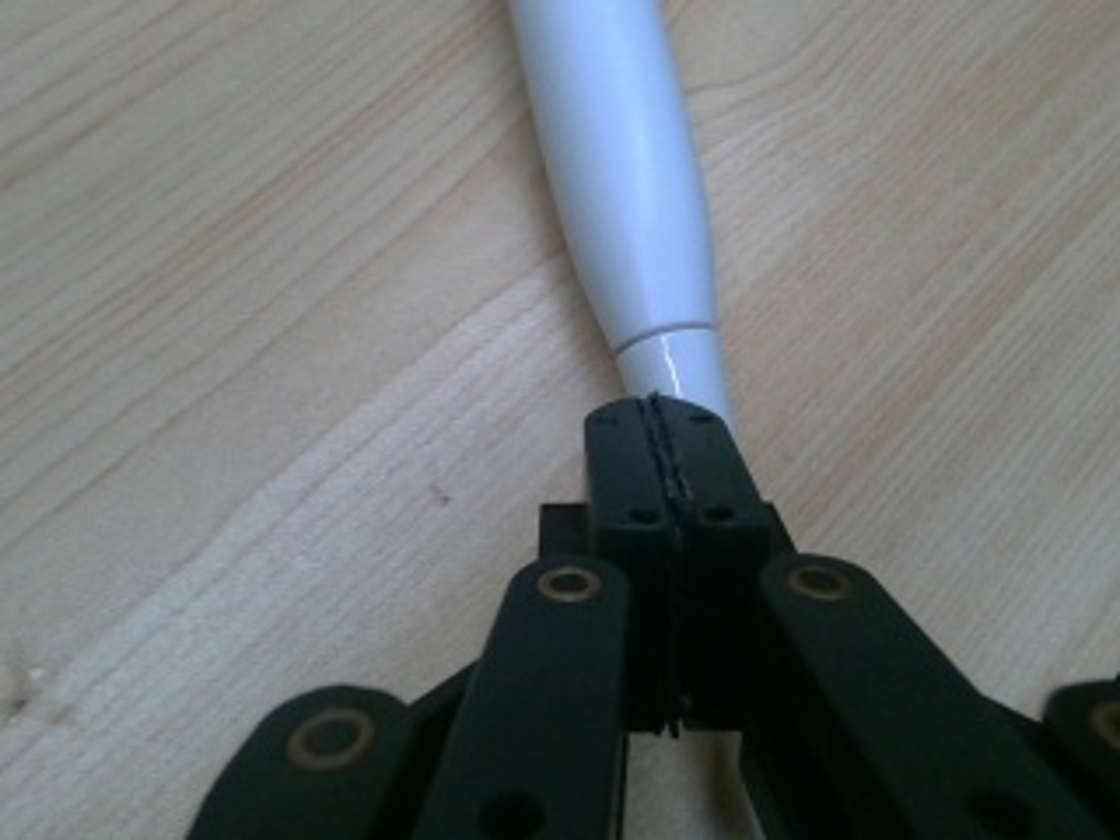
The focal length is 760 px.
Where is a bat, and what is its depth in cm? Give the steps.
Location: (621, 194)
Endpoints: (561, 222), (701, 190)
Span in the image = sqrt((701 - 561)**2 + (222 - 190)**2) = 144 px
True span ~ 2.4 cm
Depth = focal length * true span / span in the image = 760 * 2.4 / 144 = 12.7 cm
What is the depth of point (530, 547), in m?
0.119
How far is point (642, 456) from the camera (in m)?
0.089
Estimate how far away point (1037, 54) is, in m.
0.155
